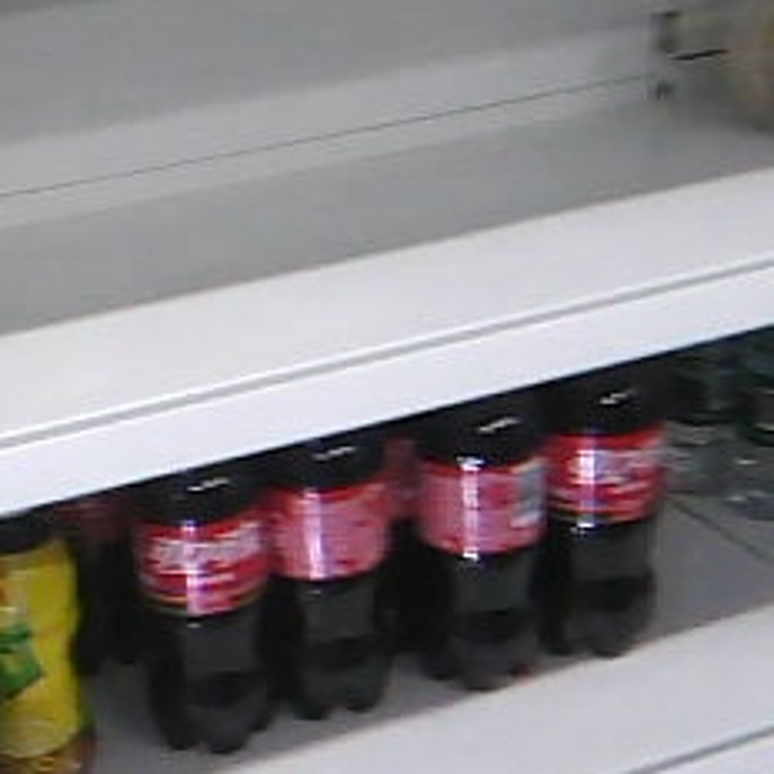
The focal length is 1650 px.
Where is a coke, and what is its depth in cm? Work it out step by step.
Location: (605, 458)
Edges: (547, 507), (654, 511)
Apparent size = √((654 − 547)² + (511 − 507)²) = 107 px
Real size ≈ 6.7 cm
Depth = focal length × real size / apparent size = 1650 × 6.7 / 107 = 103.3 cm
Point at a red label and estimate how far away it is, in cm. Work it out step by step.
Location: (325, 532)
Edges: (272, 537), (385, 525)
Apparent size = √((385 − 272)² + (537 − 525)²) = 114 px
Real size ≈ 7.0 cm
Depth = focal length × real size / apparent size = 1650 × 7.0 / 114 = 101.3 cm
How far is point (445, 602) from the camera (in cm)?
103.3
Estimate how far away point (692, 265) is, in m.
0.86
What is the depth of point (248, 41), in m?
1.05
